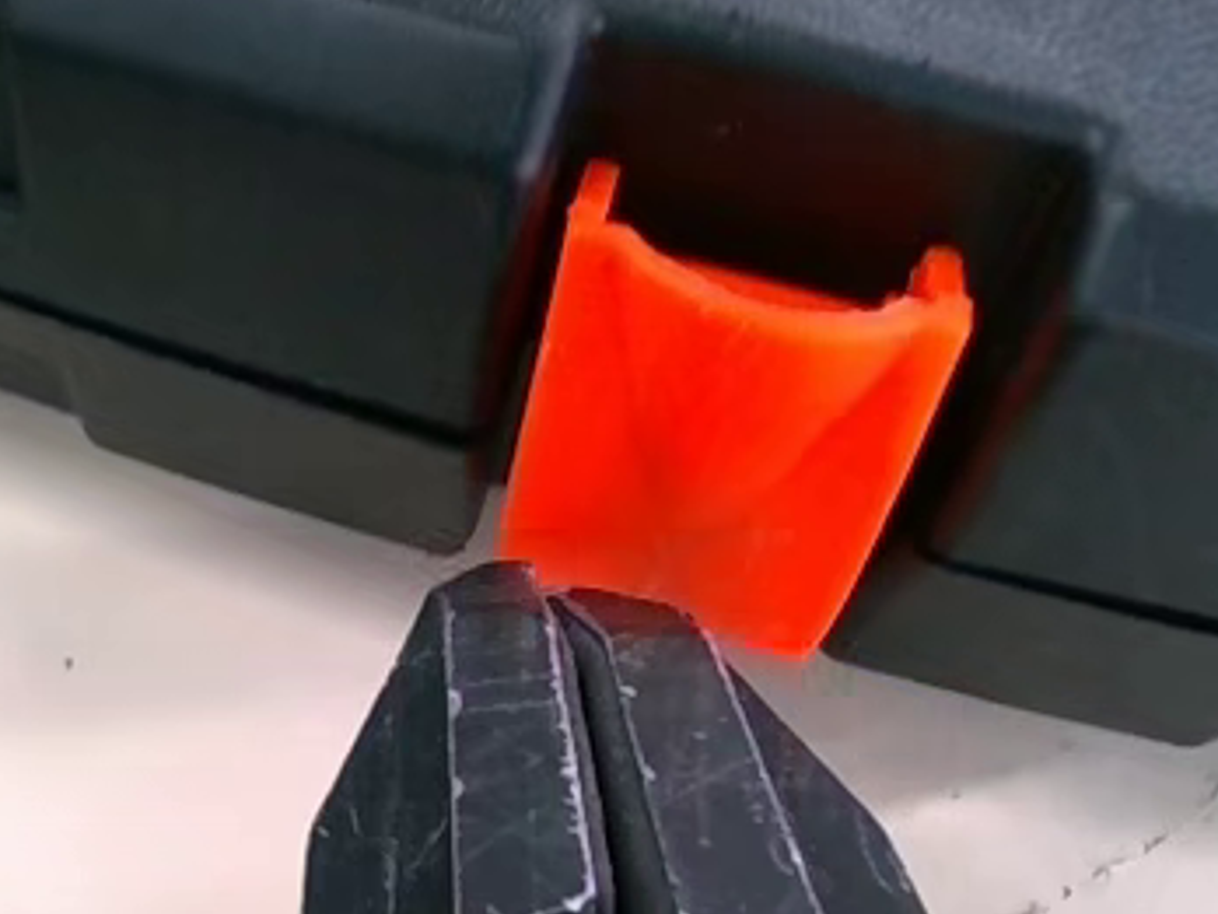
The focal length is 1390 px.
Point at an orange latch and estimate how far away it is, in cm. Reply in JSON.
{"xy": [726, 425], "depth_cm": 8.9}
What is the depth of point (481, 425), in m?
0.108
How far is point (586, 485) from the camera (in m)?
0.096
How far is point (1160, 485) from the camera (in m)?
0.094
